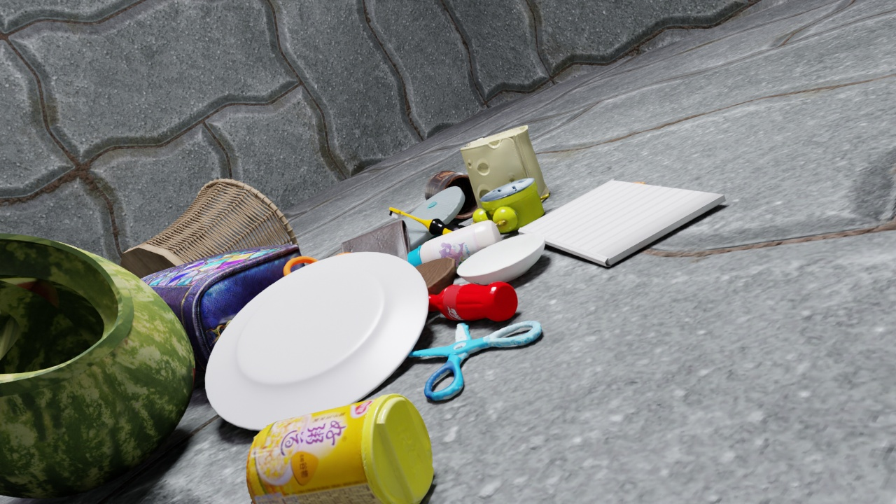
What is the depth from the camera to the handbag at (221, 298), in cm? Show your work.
Edge pixels: (179, 320), (297, 246)
Physical size across the line of sight ≈ 17.7 cm
Size in pixels = sqrt((297 - 179)^2 + (320 - 246)^2) = 139 px
Focal length ≈ 640 px
Depth = focal length * physical size / size in pixels = 640 * 17.7 / 139 = 81.5 cm
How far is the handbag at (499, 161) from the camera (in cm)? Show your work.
Edge pixels: (519, 126), (544, 200)
Physical size across the line of sight ≈ 12.1 cm
Size in pixels = sqrt((544 - 519)^2 + (200 - 126)^2) = 78 px
Depth = focal length * physical size / size in pixels = 640 * 12.1 / 78 = 99.3 cm
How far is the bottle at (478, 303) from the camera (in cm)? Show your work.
Edge pixels: (428, 301), (518, 301)
Physical size across the line of sight ≈ 8.8 cm
Size in pixels = 518 - 428 = 90 px
Depth = focal length * physical size / size in pixels = 640 * 8.8 / 90 = 62.6 cm
